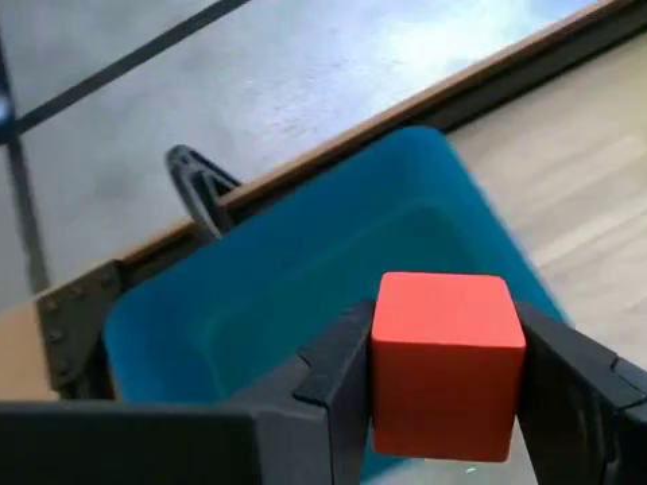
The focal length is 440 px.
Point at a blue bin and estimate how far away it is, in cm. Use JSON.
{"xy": [391, 214], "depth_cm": 25.8}
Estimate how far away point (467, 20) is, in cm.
129.6
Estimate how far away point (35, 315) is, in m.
0.269
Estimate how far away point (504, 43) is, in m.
1.251
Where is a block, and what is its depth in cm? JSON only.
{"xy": [445, 336], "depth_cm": 8.3}
